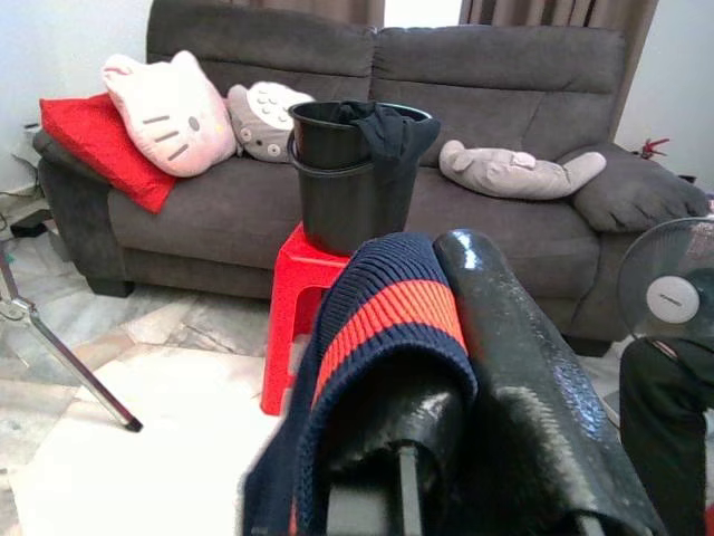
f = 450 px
(1) Checking: how far is the red cushion @ (96, 140) from my camera right now (m)? Number only.
Solution: 1.17
(2) Checking: how far is the pink cat pillow @ (166, 113) from my camera right now (m)? Number only.
Solution: 1.20
(3) Checking: how far is the spot at (80, 309) from my camera right now (m)? Number only.
Solution: 1.43
(4) Checking: how far is the spot at (100, 309) from my camera right now (m)? Number only.
Solution: 1.43
